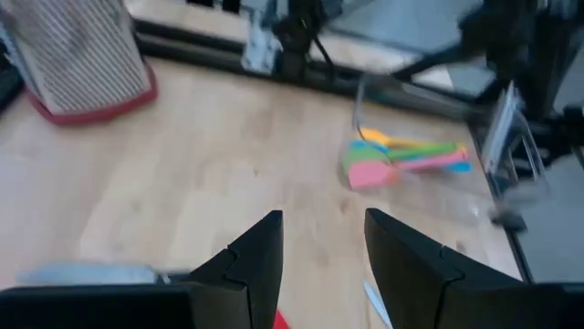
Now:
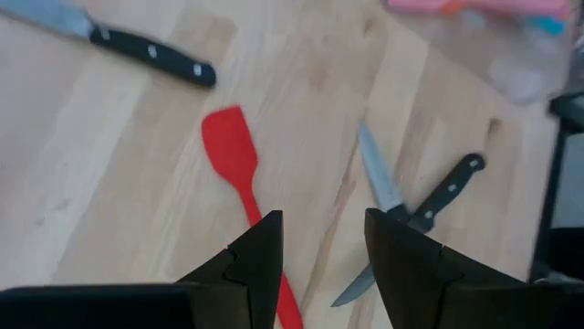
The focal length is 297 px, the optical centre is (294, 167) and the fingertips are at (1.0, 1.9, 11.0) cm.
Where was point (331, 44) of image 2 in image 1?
[322, 229]
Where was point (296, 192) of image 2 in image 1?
out of view
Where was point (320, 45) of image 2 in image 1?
[316, 232]
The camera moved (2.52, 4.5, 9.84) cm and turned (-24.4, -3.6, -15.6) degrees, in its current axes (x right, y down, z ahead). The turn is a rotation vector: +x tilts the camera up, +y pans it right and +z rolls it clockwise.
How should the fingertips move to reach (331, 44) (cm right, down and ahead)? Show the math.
Match in image 1: (322, 229)
Lens distortion: small
Without the rotation = (322, 229) rotated by (24.4, 3.6, 15.6) degrees = (340, 110)
Parallax in y = 110 - 44 = 66 px
Pixels from centre = 110 - 167 = -57 px
Depth = (focal length × move down - pixels from centre × move ahead) / parallax = (297 × 4.5 - (-57) × 9.84) / 66 = (1336.5 - (-560.88)) / 66 = 1897.38 / 66 = 28.7 cm
Right of the camera = (x - centre x) × depth / focal length = (331 - 294) × 28.7 / 297 = 3.6 cm
Down from the camera = (y - centre y) × depth / focal length = (44 - 167) × 28.7 / 297 = -11.9 cm
Offset = (right, down, depth) - fingertips = (3.6, -11.9, 28.7) - (1.0, 1.9, 11.0) = (2.6, -13.8, 17.7) cm
Would closing now pinch that exact spot? no
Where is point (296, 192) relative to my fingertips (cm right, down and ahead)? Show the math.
Match in image 1: out of view, so can't triangulate
Depth by eye ≈ 26.0 cm
Right of the camera = (x - centre x) × depth / focal length = (296 - 294) × 26.0 / 297 = 0.2 cm
Down from the camera = (y - centre y) × depth / focal length = (192 - 167) × 26.0 / 297 = 2.2 cm
Offset = (right, down, depth) - fingertips = (0.2, 2.2, 26.0) - (1.0, 1.9, 11.0) = (-0.8, 0.3, 15.0) cm
Would closing now pinch that exact spot? no
